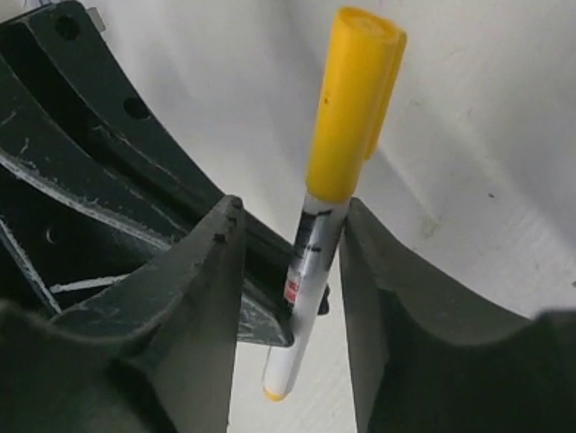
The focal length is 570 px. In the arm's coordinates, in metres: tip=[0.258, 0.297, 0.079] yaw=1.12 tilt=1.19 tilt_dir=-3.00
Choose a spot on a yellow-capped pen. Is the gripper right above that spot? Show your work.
Yellow-capped pen: pixel (369, 44)
Spot straight below the gripper: (450, 193)
Offset right in the image ≈ 0.053 m (measured parallel to the ground, though from here the point appears left of the landing spot)
Offset up in the image ≈ 0.033 m
Image right, in the arm's axes = (cos(yaw), sin(yaw)) = (cos(1.12), sin(1.12)) = (0.436, 0.900)
Image up, in the arm's axes = (-sin(yaw), cos(yaw)) = (-0.900, 0.436)
Move = offset right × image right + offset up × image up = 0.053 × (0.436, 0.900) + 0.033 × (-0.900, 0.436) = (-0.007, 0.062) m
New position = tip + move = (0.258, 0.297) + (-0.007, 0.062) = (0.251, 0.359) m
Length of the move = √((-0.007)² + 0.062²) = 0.062 m
Lined up (within 0.02 m)? 0.062 ≥ 0.02, so no
